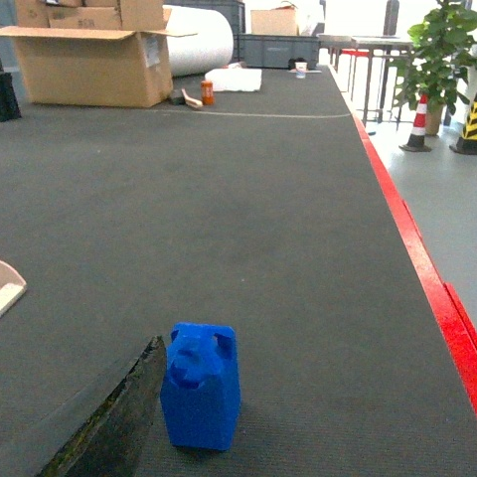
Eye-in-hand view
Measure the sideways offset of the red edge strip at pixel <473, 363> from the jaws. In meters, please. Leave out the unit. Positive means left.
-0.165
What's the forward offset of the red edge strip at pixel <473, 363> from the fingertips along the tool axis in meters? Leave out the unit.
0.197
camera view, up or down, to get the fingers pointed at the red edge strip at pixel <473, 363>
down
